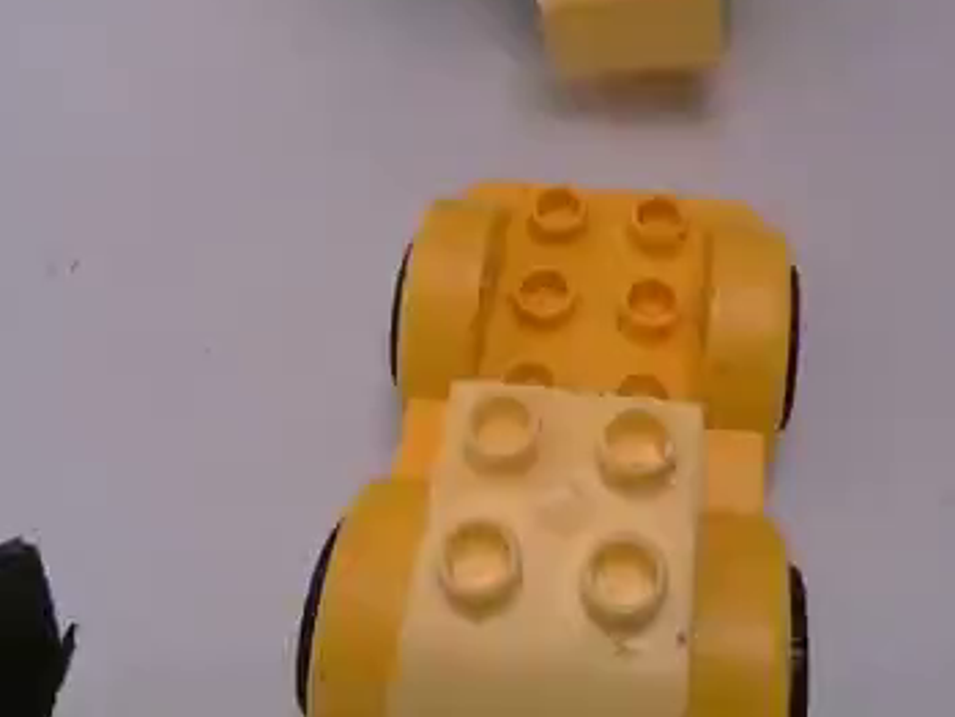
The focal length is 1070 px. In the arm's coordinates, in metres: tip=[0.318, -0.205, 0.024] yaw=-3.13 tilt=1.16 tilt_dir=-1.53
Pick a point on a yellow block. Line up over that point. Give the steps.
Yellow block: pixel (633, 1)
Spot straight below the gripper: (594, 689)
Error right in the picture: about 0.009 m
Error up in the picture: about 0.118 m
Picture right, in the arm's axes = (cos(yaw), sin(yaw)) = (cos(-3.13), sin(-3.13)) = (-1.000, -0.012)
Picture up, in the arm's axes = (-sin(yaw), cos(yaw)) = (0.012, -1.000)
Move = error right * picture right + error up * picture up = 0.009 * (-1.000, -0.012) + 0.118 * (0.012, -1.000) = (-0.008, -0.118) m
Target = tip + move = (0.318, -0.205) + (-0.008, -0.118) = (0.310, -0.323) m
Length of the move = sqrt((-0.008)^2 + (-0.118)^2) = 0.118 m
Lined up already (within 0.02 m)? 0.118 >= 0.02, so no
